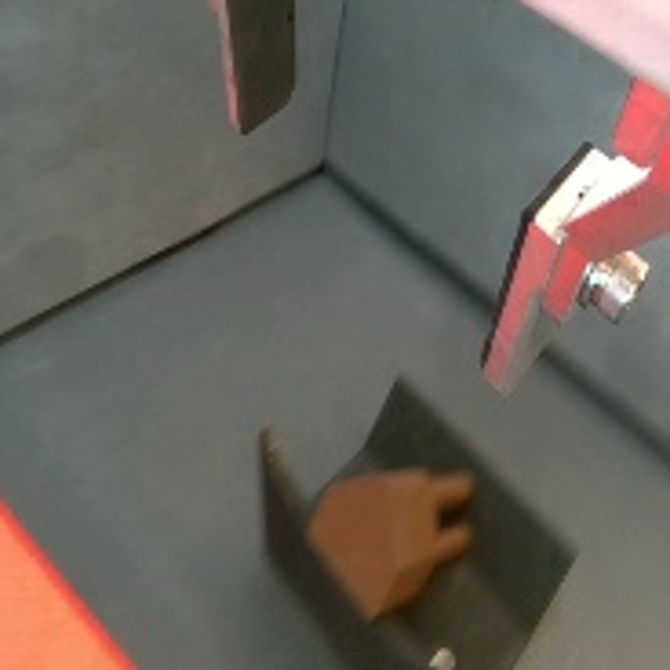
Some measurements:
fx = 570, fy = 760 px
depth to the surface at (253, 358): 39.3 cm
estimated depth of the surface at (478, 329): 42.3 cm
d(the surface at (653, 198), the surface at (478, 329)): 34.3 cm
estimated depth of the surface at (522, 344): 11.6 cm
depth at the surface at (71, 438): 34.6 cm
